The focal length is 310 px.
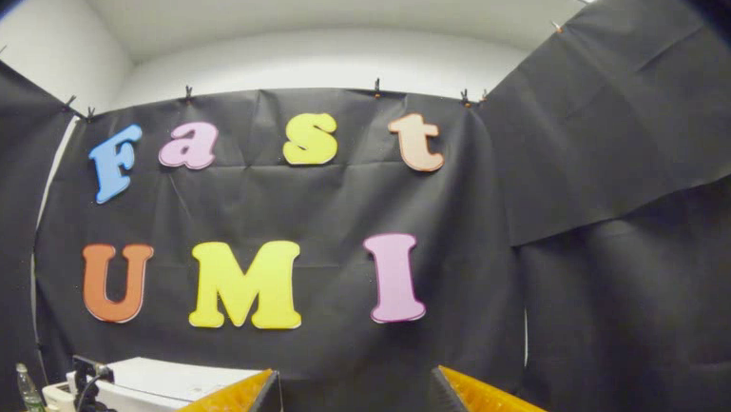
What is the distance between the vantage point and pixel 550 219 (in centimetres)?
84.4

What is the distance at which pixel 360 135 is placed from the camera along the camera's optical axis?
3.787 feet

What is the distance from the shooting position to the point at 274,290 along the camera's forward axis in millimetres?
852

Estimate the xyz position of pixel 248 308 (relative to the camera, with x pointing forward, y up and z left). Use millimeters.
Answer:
(813, -340, 349)

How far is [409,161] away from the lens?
1.112 metres

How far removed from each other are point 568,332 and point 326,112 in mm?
1222

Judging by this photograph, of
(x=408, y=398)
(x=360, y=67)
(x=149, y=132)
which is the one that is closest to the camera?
(x=408, y=398)

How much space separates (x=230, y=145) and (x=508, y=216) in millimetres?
1077

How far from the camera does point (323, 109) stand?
1.184 meters

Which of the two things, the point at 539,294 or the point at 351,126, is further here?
the point at 351,126

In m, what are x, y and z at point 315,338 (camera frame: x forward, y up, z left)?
(0.797, -0.431, 0.143)

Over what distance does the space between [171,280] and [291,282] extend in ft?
1.299

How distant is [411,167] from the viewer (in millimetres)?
1102

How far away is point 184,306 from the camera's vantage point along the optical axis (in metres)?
0.771

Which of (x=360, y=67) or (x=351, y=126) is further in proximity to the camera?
(x=360, y=67)

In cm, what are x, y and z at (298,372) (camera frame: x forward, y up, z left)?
(74.2, -54.0, 19.1)

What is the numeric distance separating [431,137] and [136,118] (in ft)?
4.006

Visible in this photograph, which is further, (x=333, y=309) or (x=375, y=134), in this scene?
(x=375, y=134)

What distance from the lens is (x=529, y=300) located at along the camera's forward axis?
0.877 metres

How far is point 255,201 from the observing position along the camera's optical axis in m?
0.970

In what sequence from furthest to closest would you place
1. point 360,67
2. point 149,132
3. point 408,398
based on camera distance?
1. point 360,67
2. point 149,132
3. point 408,398

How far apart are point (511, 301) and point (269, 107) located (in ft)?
4.044

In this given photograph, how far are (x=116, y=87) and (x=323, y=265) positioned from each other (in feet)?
7.687
